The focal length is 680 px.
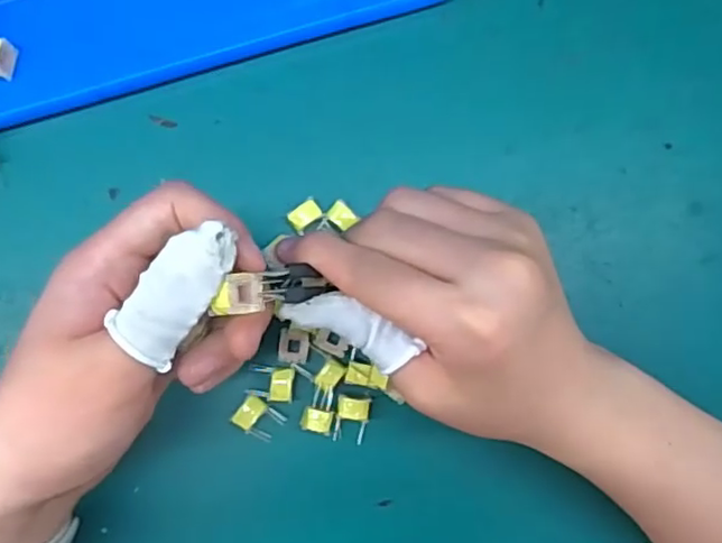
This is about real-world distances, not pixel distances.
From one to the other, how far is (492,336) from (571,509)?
0.480ft

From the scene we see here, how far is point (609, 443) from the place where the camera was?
267mm

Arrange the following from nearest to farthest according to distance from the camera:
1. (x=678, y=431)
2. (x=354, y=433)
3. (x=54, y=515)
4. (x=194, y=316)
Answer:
1. (x=194, y=316)
2. (x=54, y=515)
3. (x=678, y=431)
4. (x=354, y=433)

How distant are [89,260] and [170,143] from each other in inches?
4.85

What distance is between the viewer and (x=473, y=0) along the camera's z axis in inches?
13.74

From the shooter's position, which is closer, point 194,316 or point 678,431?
point 194,316

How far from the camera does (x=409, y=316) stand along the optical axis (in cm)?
23.2

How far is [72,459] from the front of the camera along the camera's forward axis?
8.92 inches

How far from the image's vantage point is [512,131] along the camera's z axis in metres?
0.349

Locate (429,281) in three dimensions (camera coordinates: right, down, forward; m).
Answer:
(0.023, 0.003, 0.231)

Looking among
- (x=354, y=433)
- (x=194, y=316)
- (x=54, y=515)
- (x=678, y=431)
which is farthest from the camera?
(x=354, y=433)

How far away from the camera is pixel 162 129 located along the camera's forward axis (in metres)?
0.338

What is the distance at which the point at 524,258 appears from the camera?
0.235 metres

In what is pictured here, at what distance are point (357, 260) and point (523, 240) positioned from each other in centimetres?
6.0

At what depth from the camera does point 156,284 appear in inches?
8.87

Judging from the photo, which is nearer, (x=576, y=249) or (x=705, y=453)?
(x=705, y=453)

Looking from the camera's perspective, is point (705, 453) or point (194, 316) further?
point (705, 453)

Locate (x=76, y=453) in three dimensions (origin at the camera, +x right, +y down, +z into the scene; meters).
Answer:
(-0.095, 0.061, 0.226)

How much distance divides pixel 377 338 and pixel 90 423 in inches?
4.02

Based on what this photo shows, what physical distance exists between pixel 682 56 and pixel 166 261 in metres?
0.283

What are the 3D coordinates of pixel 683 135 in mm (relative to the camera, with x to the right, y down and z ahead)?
(167, -70, 352)

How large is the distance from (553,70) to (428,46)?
0.066 m

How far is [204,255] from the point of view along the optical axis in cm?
22.2
